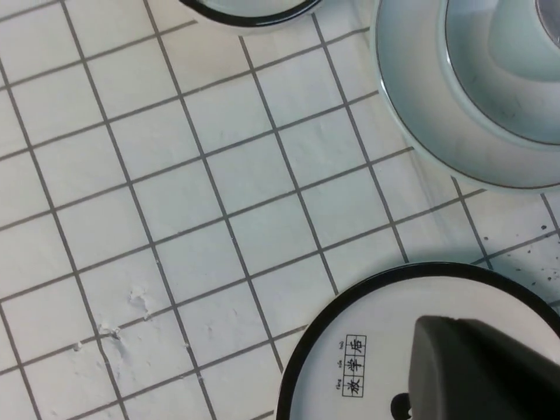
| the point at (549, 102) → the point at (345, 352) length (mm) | 194 |
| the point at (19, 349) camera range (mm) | 301 |
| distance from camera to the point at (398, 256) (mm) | 325 |
